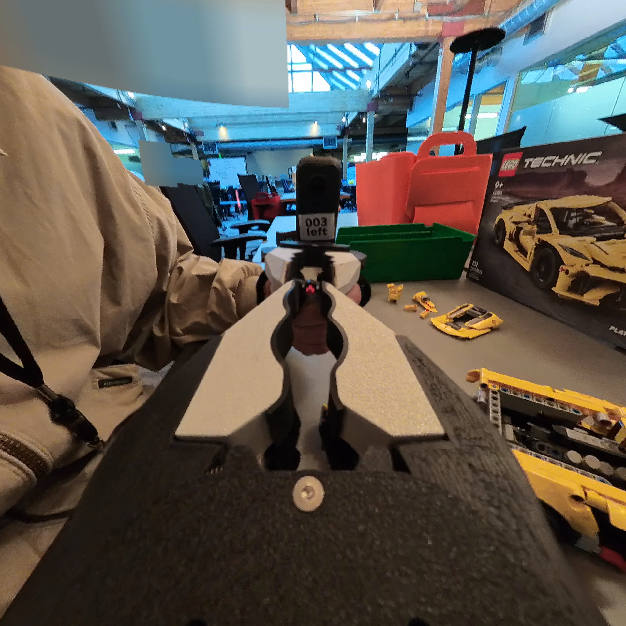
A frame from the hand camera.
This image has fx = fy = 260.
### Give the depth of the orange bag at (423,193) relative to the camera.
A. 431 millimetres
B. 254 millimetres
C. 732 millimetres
C. 732 millimetres

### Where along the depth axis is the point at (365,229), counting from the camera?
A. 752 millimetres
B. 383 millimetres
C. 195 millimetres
A. 752 millimetres

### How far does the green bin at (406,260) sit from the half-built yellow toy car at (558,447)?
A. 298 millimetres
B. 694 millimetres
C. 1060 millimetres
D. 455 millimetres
D. 455 millimetres

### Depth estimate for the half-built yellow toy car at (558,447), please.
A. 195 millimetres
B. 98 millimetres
A. 195 millimetres

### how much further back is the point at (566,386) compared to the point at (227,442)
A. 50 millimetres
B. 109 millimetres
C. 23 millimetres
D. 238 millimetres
D. 238 millimetres

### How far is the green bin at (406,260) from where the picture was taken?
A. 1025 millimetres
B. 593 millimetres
B. 593 millimetres

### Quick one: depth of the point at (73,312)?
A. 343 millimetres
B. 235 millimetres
B. 235 millimetres

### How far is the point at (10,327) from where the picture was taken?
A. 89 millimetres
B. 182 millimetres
B. 182 millimetres

